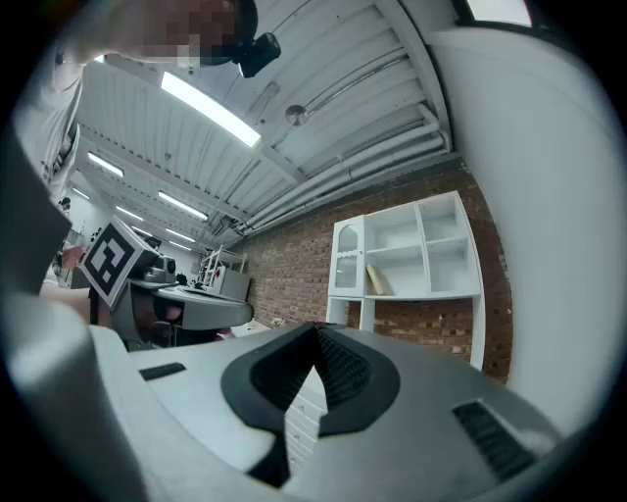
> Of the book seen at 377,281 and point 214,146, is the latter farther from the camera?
Yes.
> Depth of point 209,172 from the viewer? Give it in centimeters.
210.4 centimeters.
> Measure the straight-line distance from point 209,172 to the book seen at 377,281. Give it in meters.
3.001 meters.
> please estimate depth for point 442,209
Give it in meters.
0.864 meters.
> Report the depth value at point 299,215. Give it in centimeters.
244.4 centimeters.
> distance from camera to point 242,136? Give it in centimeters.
118.5 centimeters.
